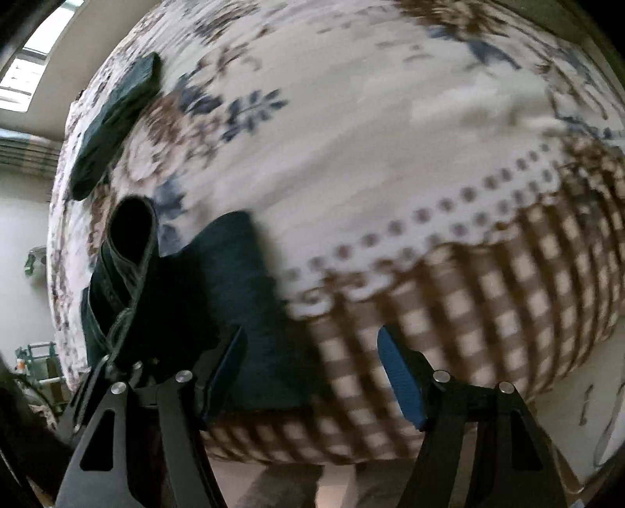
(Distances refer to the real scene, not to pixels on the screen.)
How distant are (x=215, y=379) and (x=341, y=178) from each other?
144mm

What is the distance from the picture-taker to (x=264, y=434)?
17.6cm

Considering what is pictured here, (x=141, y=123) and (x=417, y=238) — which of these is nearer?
(x=417, y=238)

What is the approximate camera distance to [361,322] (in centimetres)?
15.4

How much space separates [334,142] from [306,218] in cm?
6.2

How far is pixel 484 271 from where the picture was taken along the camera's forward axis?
0.125 metres

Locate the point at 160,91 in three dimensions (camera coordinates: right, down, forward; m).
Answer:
(-0.249, -0.287, 0.261)

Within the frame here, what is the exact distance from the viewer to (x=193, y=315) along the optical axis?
185 mm

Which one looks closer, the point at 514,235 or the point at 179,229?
the point at 514,235

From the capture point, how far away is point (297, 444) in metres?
0.166

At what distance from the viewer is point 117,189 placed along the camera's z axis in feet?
0.910

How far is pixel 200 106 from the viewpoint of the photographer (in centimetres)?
21.8

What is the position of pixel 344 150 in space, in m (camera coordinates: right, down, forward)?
(0.024, -0.083, 0.160)

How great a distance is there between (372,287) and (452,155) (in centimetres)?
10.9

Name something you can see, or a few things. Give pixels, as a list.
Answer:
- jeans (250, 312)

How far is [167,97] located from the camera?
0.249m

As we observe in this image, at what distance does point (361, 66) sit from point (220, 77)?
0.173 metres

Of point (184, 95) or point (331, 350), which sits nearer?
point (331, 350)
